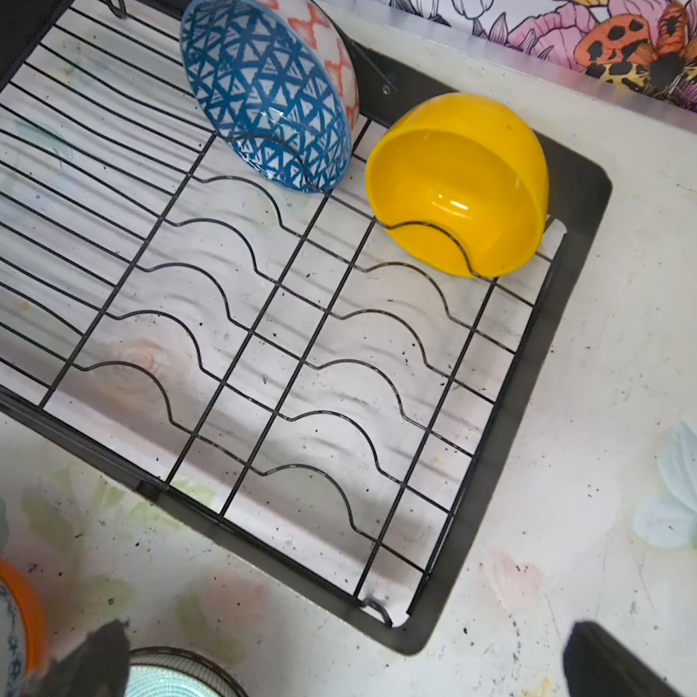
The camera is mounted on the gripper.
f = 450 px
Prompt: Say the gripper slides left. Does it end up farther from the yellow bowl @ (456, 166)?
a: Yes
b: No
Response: a: Yes

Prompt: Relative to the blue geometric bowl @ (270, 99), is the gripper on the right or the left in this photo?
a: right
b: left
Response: a: right

